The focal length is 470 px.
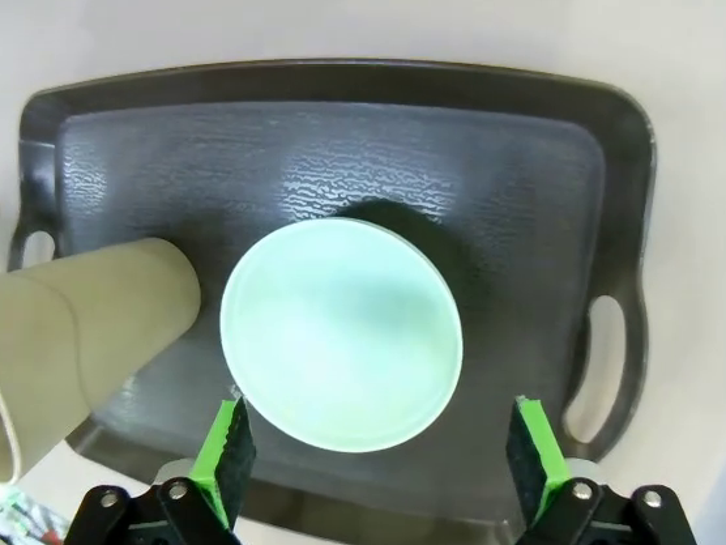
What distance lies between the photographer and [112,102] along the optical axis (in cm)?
26.0

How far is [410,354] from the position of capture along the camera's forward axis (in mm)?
242

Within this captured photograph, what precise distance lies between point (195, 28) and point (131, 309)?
0.164m

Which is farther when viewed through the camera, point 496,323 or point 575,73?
point 496,323

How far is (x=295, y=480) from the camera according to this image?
0.305 meters

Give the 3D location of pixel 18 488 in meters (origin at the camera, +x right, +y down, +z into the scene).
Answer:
(-0.434, 0.264, 0.437)

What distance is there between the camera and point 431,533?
27.8 centimetres

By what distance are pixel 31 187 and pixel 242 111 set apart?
17.8cm

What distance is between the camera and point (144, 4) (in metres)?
0.246

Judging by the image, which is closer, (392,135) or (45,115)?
(392,135)

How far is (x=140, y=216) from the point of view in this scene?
0.281m

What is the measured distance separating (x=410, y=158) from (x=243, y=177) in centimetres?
9.4

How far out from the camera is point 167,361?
0.995 ft

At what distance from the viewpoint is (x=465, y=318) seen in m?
0.249

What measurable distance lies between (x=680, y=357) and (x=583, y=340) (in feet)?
0.217

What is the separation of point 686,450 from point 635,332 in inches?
4.66

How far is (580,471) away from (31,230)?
364 millimetres

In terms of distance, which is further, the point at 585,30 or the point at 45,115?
the point at 45,115

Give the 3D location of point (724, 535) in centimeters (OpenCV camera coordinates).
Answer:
(27.7, 20.0, 24.5)

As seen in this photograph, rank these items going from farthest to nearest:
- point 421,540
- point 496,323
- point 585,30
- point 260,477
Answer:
point 260,477, point 421,540, point 496,323, point 585,30

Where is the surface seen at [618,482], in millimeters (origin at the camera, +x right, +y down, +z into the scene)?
(165, 135, 255)

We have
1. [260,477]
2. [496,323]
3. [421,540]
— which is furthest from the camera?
[260,477]

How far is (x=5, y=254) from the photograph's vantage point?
33.0 centimetres
